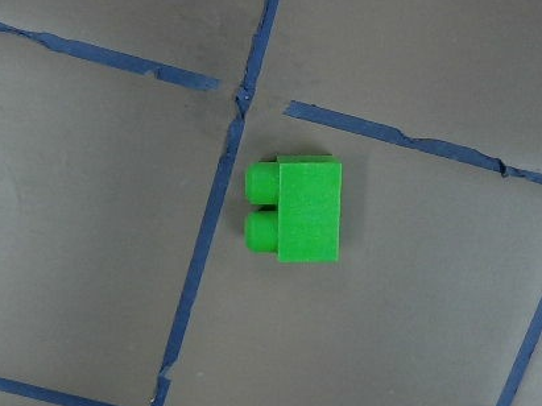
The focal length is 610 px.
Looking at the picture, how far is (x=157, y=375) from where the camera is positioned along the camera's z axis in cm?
42.9

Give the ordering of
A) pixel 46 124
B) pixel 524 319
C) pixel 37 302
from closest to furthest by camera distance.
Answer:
pixel 46 124
pixel 37 302
pixel 524 319

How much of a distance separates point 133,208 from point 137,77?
0.086m

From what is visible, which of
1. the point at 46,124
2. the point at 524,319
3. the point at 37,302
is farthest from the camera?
the point at 524,319

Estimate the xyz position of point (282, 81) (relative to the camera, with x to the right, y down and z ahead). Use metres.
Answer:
(0.007, -0.077, 0.388)

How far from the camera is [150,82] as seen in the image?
382mm

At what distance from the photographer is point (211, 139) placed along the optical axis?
39.4 centimetres

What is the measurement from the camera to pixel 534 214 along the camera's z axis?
0.421 meters

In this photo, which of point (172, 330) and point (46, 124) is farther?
point (172, 330)

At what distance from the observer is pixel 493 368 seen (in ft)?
1.461

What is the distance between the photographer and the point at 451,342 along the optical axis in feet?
1.438

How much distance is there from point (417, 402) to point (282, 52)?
0.868 feet

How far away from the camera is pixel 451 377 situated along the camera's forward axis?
44.5cm

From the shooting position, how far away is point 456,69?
1.295 ft

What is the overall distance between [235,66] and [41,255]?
0.179 metres

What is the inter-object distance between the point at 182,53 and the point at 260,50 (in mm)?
48

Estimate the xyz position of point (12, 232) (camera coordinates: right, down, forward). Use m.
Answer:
(-0.172, 0.020, 0.398)

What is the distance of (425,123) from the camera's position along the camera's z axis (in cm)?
40.1

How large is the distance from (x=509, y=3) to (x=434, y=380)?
0.257 meters

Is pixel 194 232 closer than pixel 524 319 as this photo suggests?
Yes

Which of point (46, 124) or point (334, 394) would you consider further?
point (334, 394)

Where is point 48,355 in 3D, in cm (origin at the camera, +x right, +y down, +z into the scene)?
(-15.6, 10.7, 42.0)

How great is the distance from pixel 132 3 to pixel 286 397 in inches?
11.29
